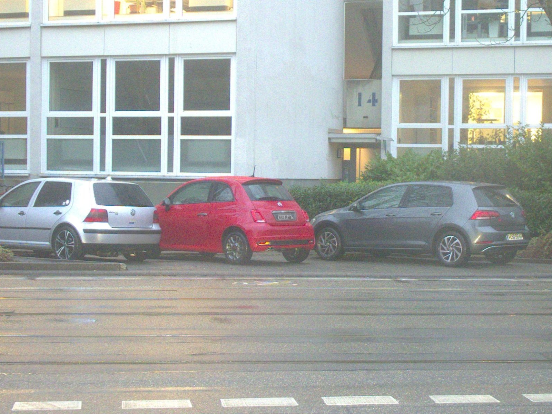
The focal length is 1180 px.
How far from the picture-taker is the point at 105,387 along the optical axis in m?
8.80

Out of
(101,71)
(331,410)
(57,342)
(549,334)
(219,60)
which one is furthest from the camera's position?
(101,71)

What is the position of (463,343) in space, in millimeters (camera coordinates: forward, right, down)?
(11153, 1765, 1277)

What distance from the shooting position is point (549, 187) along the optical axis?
87.5 ft

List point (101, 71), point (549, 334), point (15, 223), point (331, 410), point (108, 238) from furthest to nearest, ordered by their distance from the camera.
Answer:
point (101, 71)
point (15, 223)
point (108, 238)
point (549, 334)
point (331, 410)

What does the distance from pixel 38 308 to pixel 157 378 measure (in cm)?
447

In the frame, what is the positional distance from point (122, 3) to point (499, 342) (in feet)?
64.2

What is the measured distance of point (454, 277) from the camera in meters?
18.3

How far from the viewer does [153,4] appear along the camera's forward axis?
29279 millimetres

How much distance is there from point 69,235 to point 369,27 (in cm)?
1979

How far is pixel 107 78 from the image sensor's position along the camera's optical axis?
28969 mm

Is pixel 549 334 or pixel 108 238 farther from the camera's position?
pixel 108 238

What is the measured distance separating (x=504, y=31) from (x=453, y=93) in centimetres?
221

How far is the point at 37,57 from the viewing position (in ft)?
96.9

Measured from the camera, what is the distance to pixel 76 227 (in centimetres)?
1922

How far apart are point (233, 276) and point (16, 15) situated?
14.8m

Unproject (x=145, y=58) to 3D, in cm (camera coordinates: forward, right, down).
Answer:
(2858, -316, -357)

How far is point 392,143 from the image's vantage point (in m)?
33.7

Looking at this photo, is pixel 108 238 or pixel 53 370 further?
pixel 108 238

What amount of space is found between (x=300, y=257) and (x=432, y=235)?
2.35 m

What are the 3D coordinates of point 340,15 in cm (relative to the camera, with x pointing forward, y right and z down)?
(3345, 183, -538)

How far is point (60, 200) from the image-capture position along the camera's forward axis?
64.7 ft

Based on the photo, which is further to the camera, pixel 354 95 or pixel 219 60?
pixel 354 95
